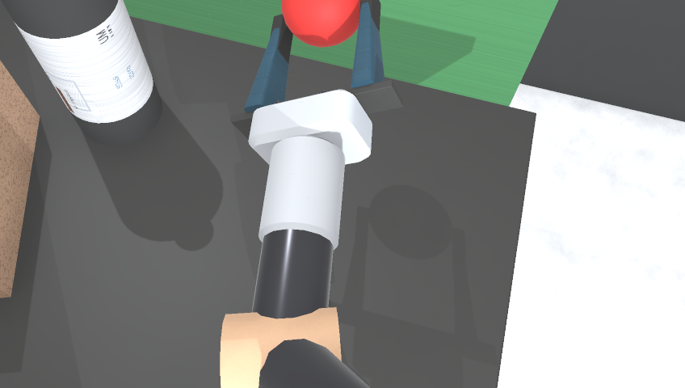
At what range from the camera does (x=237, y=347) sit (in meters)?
0.292

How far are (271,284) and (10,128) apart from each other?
0.375 m

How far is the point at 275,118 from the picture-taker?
1.231 ft

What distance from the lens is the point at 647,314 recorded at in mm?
1172

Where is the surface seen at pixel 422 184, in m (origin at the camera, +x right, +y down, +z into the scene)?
(0.081, -0.009, 0.593)

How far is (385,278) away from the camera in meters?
0.543

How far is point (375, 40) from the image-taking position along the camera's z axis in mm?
403

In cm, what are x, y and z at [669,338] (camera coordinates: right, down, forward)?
(64.5, 28.5, 114.9)

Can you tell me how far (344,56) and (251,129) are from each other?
0.598 metres

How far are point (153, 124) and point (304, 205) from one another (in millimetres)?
337

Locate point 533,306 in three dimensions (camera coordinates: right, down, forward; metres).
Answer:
(0.384, 0.227, 1.171)

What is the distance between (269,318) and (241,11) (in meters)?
0.723

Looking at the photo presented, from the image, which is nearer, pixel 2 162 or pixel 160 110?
pixel 2 162

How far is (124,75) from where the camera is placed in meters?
0.533

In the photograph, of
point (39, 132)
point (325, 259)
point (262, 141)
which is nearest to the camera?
point (325, 259)

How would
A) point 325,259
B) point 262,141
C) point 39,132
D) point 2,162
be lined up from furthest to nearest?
point 39,132
point 2,162
point 262,141
point 325,259

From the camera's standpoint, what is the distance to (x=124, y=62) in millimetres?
525

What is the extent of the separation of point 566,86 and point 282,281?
127.4cm

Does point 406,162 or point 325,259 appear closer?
point 325,259

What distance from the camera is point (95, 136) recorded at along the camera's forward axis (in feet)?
1.940

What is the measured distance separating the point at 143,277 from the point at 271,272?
0.850 feet

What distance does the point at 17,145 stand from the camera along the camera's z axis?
22.06 inches

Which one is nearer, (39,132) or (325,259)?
(325,259)
